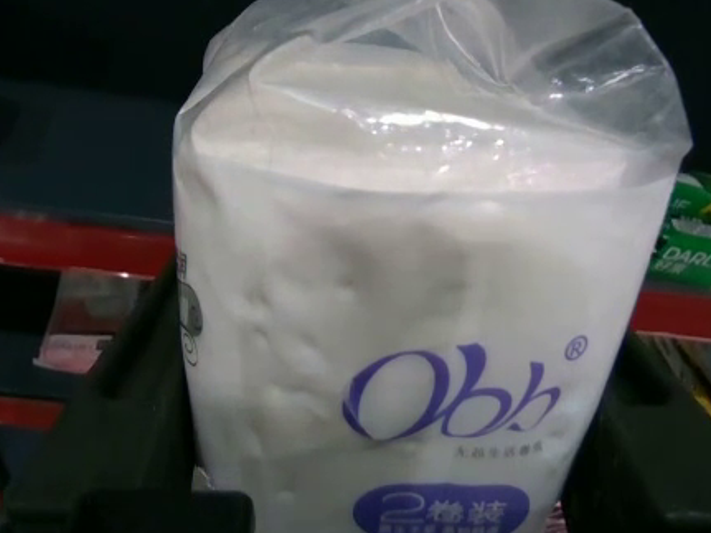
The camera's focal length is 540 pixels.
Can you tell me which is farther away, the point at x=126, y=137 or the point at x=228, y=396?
Comparing the point at x=126, y=137 with the point at x=228, y=396, the object at greater depth is the point at x=126, y=137.

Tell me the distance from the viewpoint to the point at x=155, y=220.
Seen from the camera, the point at x=155, y=220 lies at a depth of 38.8 cm.

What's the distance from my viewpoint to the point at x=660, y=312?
From the lens, the point at x=660, y=312 is about 45.4 cm away.

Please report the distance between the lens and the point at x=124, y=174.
From where the picture was taken, the point at x=124, y=174 is about 40.9 cm away.

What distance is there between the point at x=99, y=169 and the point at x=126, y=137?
The distance of the point at x=99, y=169 from the point at x=126, y=137 is about 3.9 cm.

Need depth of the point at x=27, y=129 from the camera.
The distance from the camera to the point at x=27, y=129 is 41.5 cm.

